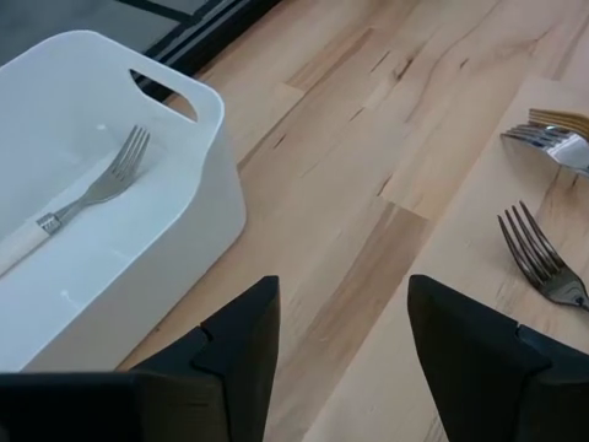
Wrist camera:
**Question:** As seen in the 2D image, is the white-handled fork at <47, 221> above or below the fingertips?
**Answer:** In the 2D image, the white-handled fork at <47, 221> is above the fingertips.

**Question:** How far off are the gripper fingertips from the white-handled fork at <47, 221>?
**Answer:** My estimate: 8.6 in.

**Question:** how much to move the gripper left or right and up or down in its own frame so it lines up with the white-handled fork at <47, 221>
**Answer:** You'd move 6.7 in to the left and 1.0 in down.

